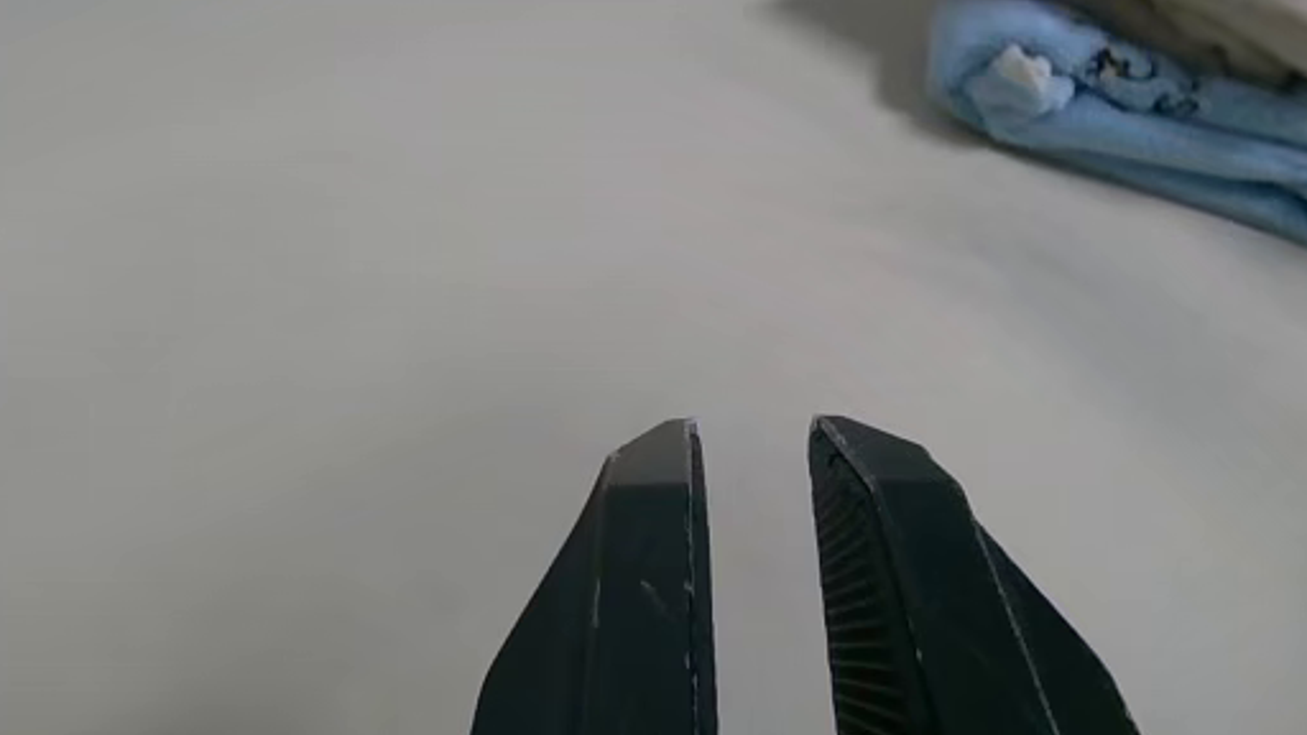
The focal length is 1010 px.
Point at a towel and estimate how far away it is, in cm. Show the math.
Pixel: (1022, 67)
Edges: (1126, 182), (1167, 59)
Size in pixels = √((1167 - 1126)² + (182 - 59)²) = 130 px
Physical size ≈ 4.2 cm
Distance = focal length · physical size / size in pixels = 1010 · 4.2 / 130 = 32.6 cm
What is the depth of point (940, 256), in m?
0.278
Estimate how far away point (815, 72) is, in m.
0.362
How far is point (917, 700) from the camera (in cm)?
6.2
